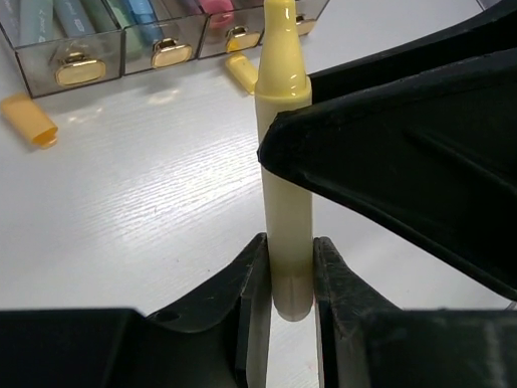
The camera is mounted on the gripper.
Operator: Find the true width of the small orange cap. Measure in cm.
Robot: 2.5 centimeters
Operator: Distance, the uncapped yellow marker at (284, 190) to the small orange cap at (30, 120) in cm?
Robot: 30.0 centimeters
